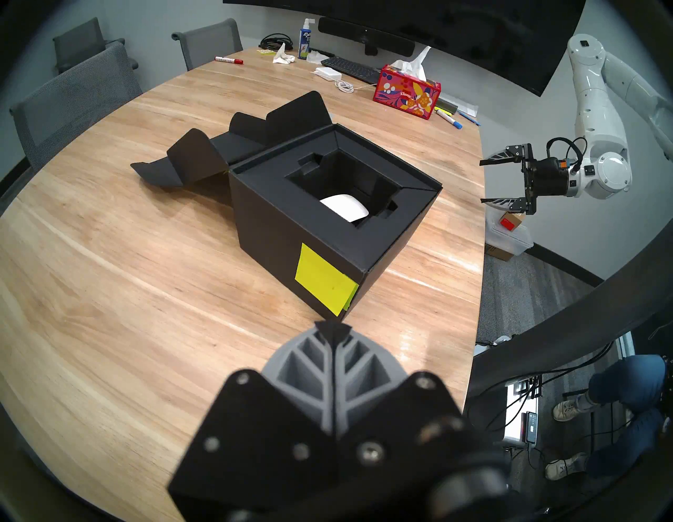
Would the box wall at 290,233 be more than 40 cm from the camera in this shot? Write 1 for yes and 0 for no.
0
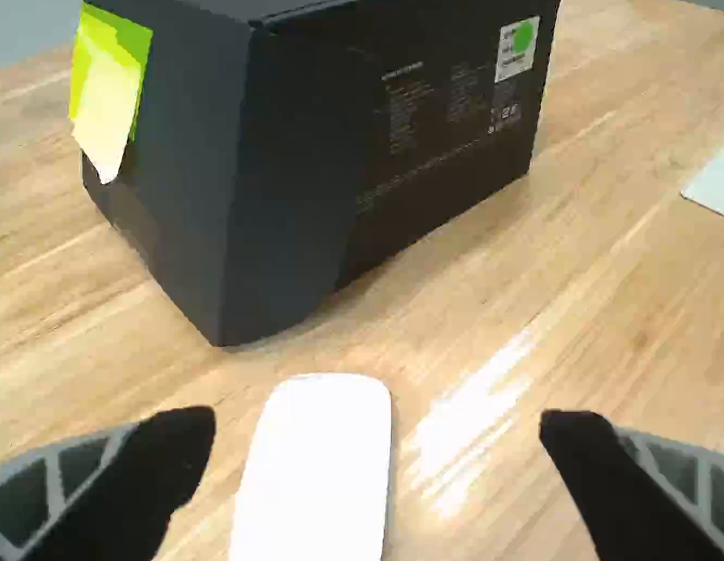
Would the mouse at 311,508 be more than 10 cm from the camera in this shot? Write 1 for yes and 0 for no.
1
